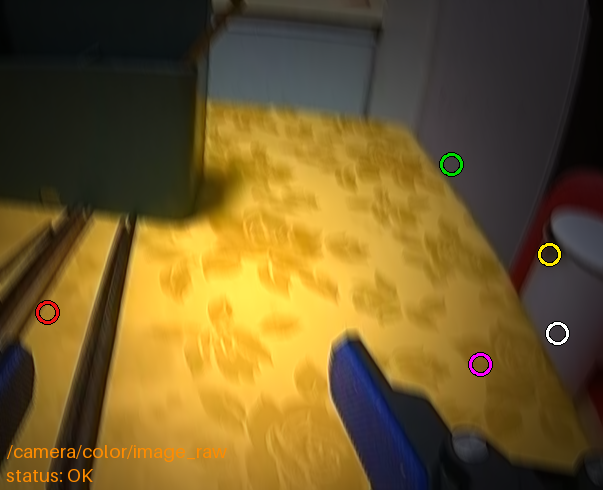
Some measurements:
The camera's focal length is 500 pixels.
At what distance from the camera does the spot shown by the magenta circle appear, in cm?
That's 27.1 centimeters.
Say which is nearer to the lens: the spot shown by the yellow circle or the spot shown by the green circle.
The spot shown by the yellow circle is closer to the camera.
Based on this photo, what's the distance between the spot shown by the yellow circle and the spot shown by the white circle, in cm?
Approximately 8.6 centimeters.
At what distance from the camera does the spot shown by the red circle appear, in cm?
Its depth is about 24.5 centimeters.
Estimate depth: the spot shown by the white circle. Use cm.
It's about 49.8 centimeters away.
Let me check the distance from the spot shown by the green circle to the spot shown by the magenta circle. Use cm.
~65.0 centimeters
